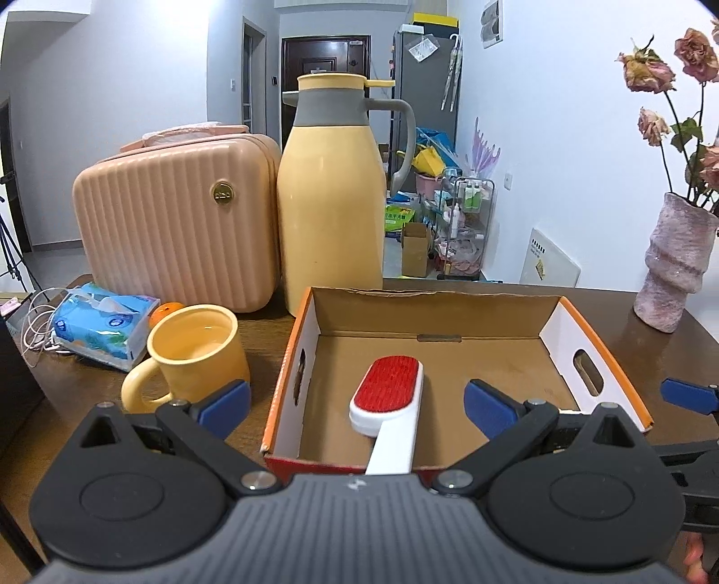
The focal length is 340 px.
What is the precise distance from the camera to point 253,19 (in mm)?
2502

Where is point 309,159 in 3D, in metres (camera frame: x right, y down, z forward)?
(-0.054, -0.157, 0.351)

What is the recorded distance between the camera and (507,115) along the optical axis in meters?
1.559

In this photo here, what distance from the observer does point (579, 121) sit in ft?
3.031

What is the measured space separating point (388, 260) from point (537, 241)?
1252 mm

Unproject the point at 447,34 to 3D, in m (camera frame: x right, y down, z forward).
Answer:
(0.768, -2.292, 2.156)

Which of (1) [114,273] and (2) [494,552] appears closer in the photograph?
(2) [494,552]

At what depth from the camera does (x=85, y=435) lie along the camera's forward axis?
0.209 feet

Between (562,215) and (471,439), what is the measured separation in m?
1.196

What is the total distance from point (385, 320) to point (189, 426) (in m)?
0.341

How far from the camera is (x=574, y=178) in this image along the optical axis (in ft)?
3.362

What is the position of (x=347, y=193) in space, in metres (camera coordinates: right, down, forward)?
(-0.012, -0.120, 0.368)

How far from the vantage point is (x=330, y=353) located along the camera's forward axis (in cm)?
39.4

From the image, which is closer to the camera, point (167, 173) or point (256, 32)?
point (167, 173)

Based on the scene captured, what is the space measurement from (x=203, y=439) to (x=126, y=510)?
0.032 metres

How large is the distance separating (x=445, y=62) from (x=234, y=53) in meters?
1.883

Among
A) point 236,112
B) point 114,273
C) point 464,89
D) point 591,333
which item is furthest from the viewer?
point 236,112

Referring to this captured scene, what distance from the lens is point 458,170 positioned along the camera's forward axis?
6.863 ft

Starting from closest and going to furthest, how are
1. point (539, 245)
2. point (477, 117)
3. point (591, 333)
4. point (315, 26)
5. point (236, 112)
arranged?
point (591, 333) < point (539, 245) < point (477, 117) < point (236, 112) < point (315, 26)

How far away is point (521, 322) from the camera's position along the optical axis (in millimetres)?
407

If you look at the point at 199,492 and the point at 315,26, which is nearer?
the point at 199,492

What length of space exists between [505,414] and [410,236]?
6.742ft

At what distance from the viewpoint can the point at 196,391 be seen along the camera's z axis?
0.280 meters
